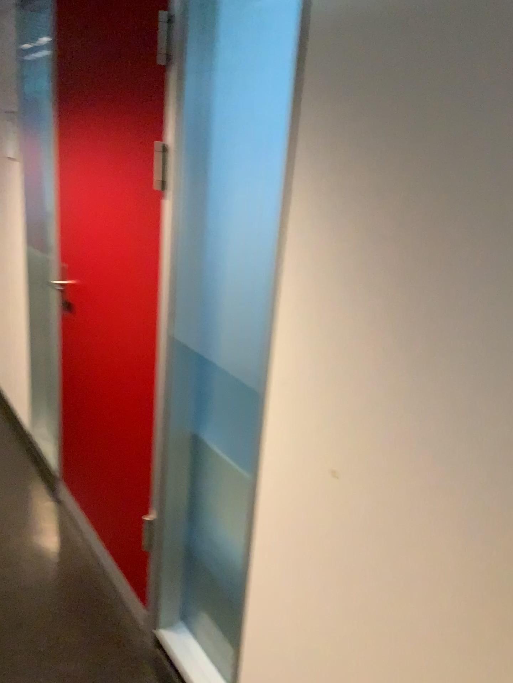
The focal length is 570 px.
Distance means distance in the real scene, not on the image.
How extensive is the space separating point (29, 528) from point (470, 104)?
93.6 inches

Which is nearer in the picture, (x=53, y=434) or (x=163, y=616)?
(x=163, y=616)

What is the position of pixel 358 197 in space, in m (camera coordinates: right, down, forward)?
(0.17, -0.23, 0.96)

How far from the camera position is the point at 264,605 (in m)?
1.25

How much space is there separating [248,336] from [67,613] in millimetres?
1300

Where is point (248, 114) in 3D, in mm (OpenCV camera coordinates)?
(-16, -502, 1300)

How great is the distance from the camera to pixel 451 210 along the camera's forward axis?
819 millimetres

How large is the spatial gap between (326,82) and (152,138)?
801 millimetres

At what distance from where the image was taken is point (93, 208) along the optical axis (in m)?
1.93

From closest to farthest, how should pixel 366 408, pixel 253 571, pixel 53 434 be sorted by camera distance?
pixel 366 408, pixel 253 571, pixel 53 434

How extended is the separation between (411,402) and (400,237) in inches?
10.3

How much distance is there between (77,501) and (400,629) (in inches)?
70.6

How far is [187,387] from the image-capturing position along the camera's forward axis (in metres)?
1.64

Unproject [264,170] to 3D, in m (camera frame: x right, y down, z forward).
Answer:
(0.02, -0.33, 1.15)

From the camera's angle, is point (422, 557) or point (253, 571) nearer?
point (422, 557)

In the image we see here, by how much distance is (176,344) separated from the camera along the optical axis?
1.61 meters

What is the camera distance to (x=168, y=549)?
1.80 metres

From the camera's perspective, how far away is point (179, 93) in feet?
4.90

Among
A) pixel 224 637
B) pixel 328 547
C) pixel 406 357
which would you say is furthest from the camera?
pixel 224 637

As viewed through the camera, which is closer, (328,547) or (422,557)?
(422,557)

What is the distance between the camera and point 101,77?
1851 millimetres

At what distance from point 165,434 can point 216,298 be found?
17.8 inches

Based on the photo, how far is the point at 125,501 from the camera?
1.96 m
